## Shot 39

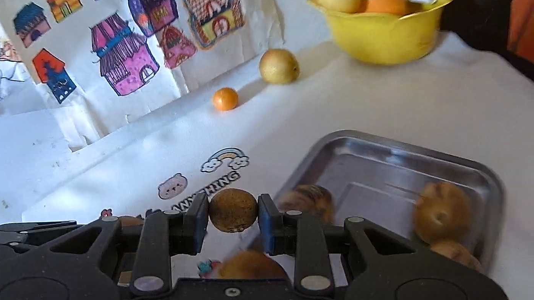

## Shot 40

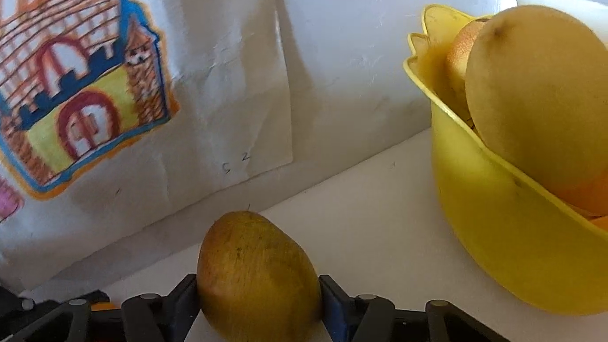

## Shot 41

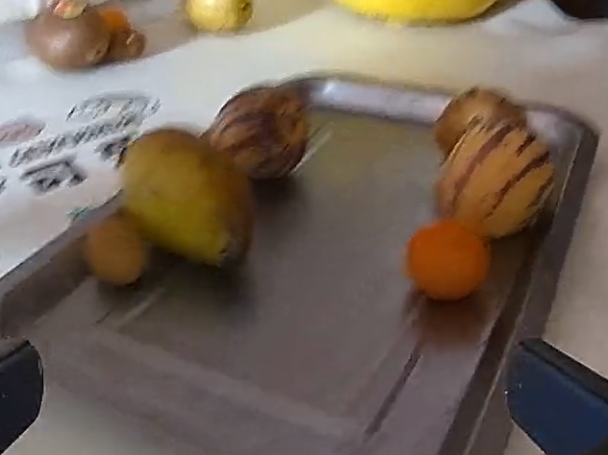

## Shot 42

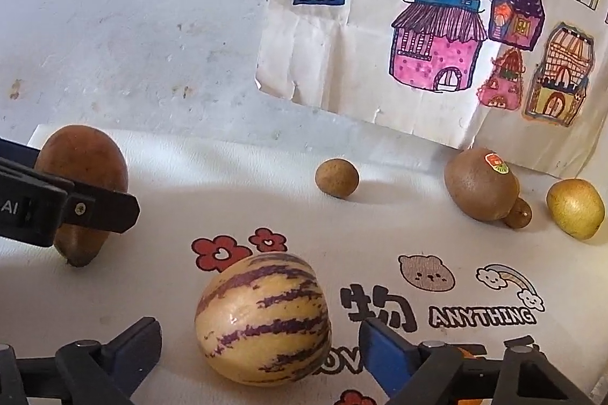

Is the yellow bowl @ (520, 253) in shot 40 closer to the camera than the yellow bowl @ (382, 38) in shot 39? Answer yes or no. Yes
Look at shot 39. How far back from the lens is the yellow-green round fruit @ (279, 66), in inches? 14.8 inches
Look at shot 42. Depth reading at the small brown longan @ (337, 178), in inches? 10.5 inches
